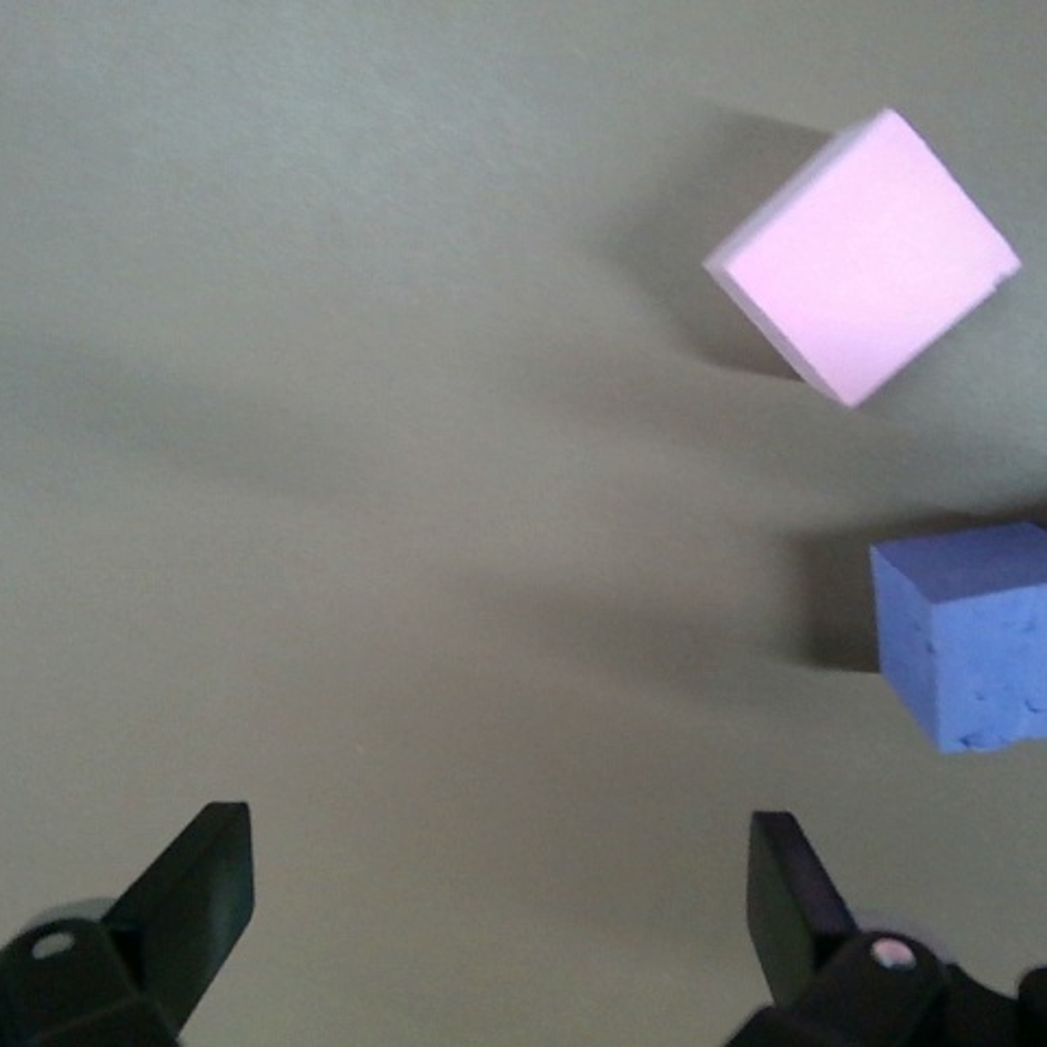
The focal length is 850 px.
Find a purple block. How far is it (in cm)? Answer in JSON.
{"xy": [995, 616], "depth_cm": 28.1}
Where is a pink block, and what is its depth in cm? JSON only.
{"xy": [864, 260], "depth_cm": 24.8}
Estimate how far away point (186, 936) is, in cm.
12.3
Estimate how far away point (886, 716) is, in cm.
36.0
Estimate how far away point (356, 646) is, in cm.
35.9
